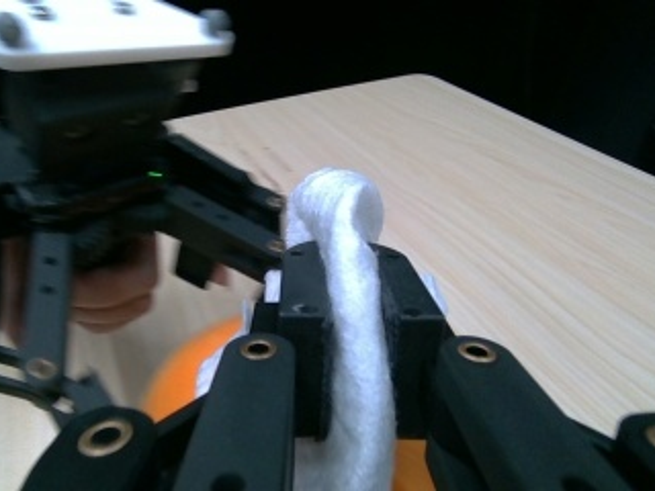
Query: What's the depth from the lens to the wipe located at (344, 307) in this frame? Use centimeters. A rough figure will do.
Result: Looks like 9 centimeters.
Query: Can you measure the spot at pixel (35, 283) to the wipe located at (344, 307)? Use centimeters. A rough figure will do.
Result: Somewhere around 9 centimeters.
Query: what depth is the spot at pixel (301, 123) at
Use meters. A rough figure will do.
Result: It's about 0.52 meters away.
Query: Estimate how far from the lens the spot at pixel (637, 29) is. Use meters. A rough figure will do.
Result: 1.33 meters, roughly.
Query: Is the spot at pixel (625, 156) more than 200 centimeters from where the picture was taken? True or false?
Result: False.
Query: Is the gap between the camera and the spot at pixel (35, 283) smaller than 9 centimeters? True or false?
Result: False.
